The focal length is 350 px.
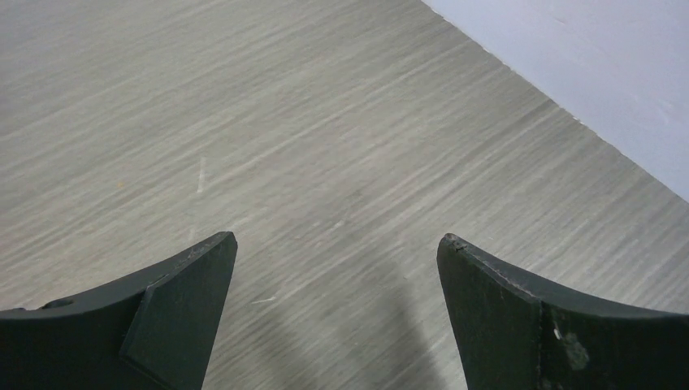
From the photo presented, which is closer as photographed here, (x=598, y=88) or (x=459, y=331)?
(x=459, y=331)

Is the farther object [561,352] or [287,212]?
[287,212]

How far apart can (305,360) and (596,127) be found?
243mm

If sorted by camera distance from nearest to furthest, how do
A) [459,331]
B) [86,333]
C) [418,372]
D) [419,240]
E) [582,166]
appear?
[86,333] → [459,331] → [418,372] → [419,240] → [582,166]

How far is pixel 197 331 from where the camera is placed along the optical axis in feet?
0.37

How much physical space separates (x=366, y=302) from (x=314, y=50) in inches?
7.99

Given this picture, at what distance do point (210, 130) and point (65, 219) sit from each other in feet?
0.35

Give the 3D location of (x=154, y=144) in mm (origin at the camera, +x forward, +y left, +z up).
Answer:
(243, 129, 38)

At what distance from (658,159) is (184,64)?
13.61 inches

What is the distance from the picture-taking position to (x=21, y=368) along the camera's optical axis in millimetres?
54

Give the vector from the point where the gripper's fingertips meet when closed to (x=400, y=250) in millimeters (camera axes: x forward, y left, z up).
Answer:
(53, -38, -11)

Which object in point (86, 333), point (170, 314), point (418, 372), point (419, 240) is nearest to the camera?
point (86, 333)

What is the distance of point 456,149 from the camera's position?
0.23m

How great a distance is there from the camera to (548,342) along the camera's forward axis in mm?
71

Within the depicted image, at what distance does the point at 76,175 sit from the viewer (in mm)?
232

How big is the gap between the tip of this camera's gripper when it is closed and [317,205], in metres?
0.07

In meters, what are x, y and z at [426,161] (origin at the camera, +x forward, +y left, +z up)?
(0.231, -0.056, 0.025)

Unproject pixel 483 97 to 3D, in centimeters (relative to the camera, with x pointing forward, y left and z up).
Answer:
(25.6, -10.5, 7.4)

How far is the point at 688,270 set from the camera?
0.19 m

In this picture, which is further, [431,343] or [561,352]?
[431,343]

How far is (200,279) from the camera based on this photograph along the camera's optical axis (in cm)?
11.4

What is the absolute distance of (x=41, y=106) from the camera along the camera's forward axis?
0.861 feet

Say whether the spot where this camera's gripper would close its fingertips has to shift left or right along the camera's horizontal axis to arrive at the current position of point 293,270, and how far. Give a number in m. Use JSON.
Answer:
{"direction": "left", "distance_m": 0.023}

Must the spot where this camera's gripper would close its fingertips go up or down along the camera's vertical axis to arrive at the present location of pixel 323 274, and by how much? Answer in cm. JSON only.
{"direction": "down", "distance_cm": 2.4}

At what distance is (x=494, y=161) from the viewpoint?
0.23 m

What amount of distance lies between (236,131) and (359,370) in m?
0.17

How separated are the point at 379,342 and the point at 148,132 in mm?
209
